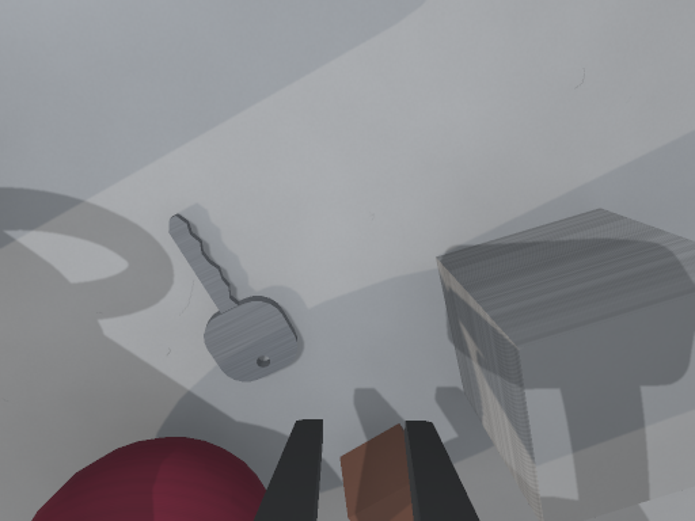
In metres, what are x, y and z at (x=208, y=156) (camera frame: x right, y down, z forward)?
(-0.035, -0.026, 0.113)

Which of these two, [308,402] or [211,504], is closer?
[211,504]

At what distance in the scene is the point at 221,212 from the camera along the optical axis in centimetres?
11.8

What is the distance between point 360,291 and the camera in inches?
5.14

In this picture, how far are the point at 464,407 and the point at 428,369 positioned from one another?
0.070 feet

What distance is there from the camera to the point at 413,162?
119mm

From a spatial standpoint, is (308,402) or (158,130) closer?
(158,130)

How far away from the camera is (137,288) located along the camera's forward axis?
0.12 m

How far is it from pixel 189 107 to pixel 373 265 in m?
0.06

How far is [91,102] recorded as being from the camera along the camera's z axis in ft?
0.35

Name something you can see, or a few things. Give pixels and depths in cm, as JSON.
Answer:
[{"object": "block", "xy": [580, 358], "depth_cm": 8.5}, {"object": "key", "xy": [236, 319], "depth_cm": 12.5}, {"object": "cube", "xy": [378, 479], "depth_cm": 13.4}]

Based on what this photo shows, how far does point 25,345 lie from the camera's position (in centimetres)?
12.4

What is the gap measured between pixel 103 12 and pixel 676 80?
146mm

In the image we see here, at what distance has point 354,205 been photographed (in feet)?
0.40

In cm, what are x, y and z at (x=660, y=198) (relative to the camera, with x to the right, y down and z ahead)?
(9.3, -1.8, 13.2)

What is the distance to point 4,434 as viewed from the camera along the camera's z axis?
5.24 inches

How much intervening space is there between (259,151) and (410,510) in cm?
11.2
